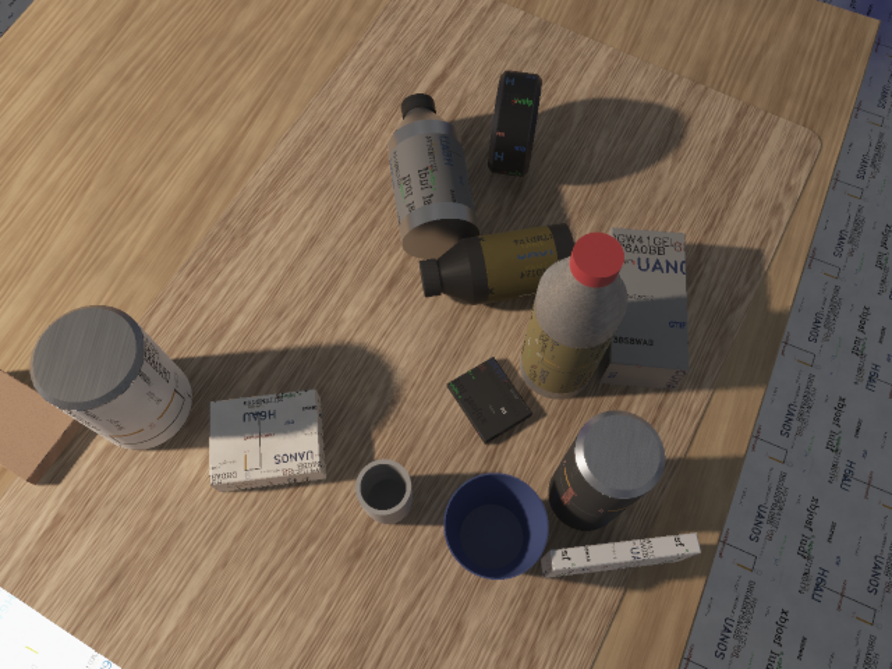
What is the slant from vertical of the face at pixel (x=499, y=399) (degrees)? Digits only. 90
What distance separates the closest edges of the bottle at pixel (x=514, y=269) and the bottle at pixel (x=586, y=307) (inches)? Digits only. 0.9
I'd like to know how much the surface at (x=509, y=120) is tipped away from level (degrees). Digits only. 35
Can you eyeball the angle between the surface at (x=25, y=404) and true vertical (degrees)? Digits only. 90
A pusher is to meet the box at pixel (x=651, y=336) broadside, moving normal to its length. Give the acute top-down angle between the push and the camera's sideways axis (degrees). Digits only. 5
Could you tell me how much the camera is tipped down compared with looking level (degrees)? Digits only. 67
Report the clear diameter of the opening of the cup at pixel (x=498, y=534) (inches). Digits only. 2.6
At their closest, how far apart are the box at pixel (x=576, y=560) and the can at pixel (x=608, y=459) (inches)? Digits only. 0.6
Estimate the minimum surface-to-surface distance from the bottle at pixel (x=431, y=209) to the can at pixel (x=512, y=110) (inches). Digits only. 0.7
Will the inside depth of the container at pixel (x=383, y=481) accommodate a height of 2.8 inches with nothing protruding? Nope
